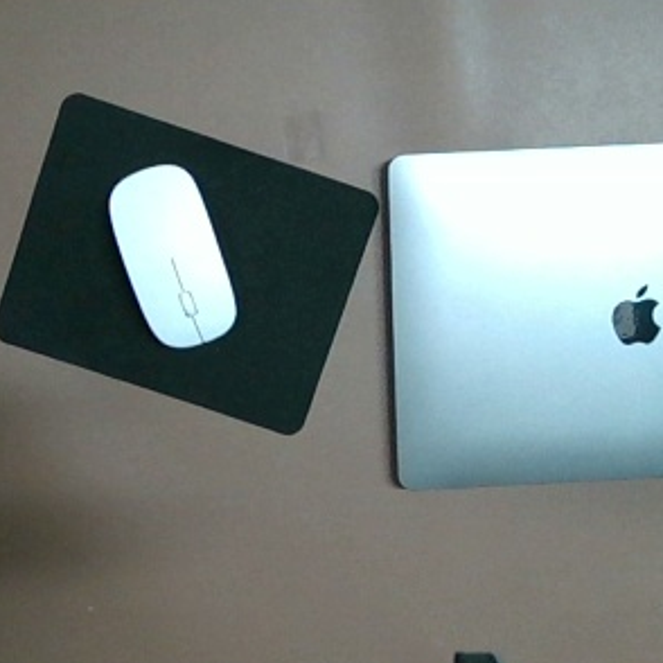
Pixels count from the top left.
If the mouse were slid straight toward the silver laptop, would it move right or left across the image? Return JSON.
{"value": "right"}
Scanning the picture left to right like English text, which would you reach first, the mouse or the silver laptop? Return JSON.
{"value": "the mouse"}
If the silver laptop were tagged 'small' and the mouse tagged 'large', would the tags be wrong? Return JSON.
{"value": "yes"}
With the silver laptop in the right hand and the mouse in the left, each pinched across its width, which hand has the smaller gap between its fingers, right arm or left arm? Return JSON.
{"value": "left arm"}
